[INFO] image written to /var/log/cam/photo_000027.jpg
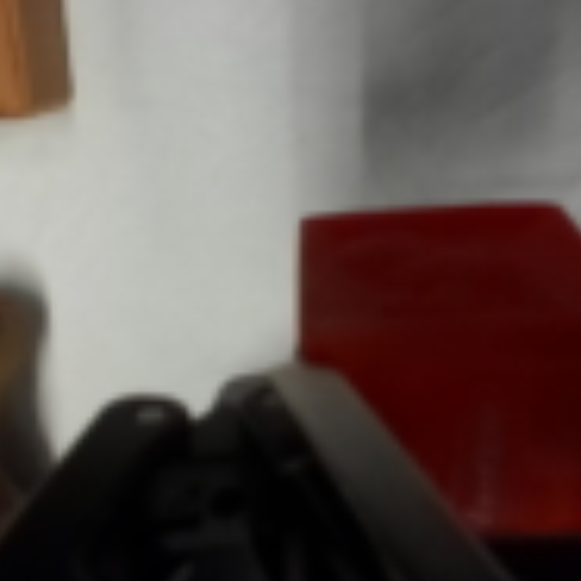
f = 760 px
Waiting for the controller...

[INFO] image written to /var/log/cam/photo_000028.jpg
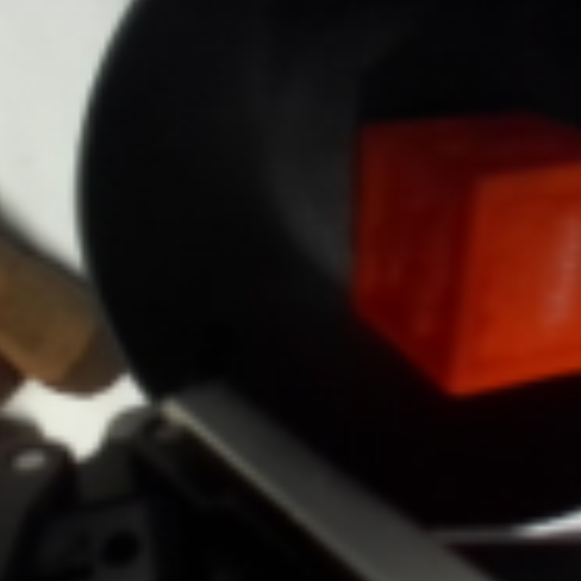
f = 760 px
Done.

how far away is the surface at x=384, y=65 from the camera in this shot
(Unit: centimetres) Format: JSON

{"estimate_cm": 20.7}

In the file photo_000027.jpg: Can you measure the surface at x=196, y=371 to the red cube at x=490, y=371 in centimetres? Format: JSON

{"estimate_cm": 20.4}

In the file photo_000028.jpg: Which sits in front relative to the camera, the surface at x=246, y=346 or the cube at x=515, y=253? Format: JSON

{"estimate": "cube at x=515, y=253"}

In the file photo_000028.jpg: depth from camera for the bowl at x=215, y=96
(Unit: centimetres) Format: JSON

{"estimate_cm": 19.8}

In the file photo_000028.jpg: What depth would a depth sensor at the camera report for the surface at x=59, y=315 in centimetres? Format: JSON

{"estimate_cm": 22.8}

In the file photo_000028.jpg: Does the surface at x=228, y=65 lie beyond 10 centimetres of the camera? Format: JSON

{"estimate": true}

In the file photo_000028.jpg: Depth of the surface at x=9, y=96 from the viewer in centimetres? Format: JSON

{"estimate_cm": 21.8}

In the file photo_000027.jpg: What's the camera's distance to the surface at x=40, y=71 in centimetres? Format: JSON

{"estimate_cm": 25.9}

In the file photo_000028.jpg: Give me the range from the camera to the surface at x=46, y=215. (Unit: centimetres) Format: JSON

{"estimate_cm": 23.2}

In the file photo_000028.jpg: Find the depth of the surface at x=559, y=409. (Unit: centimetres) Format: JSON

{"estimate_cm": 22.4}

